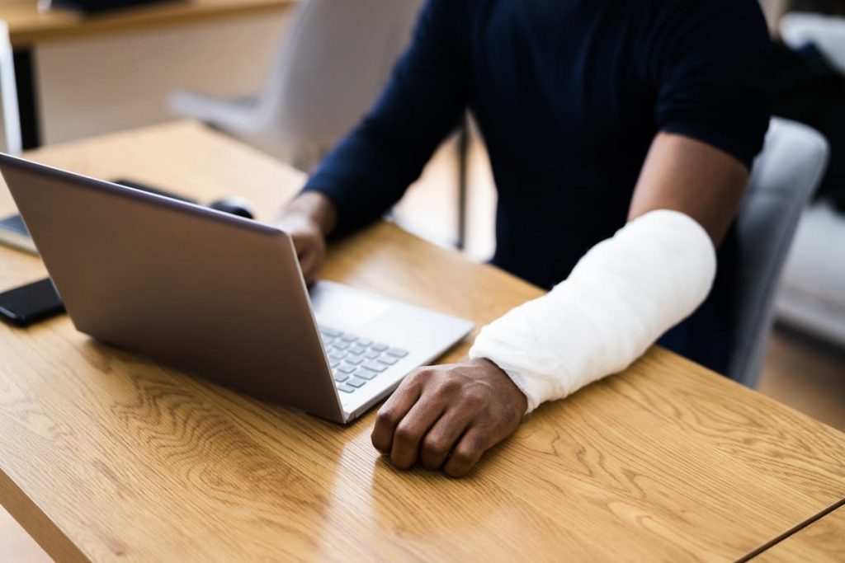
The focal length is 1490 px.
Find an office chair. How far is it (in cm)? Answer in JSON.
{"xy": [770, 234], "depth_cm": 212.1}
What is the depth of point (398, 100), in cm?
229.4
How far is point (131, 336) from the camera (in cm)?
175.7
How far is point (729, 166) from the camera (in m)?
1.88
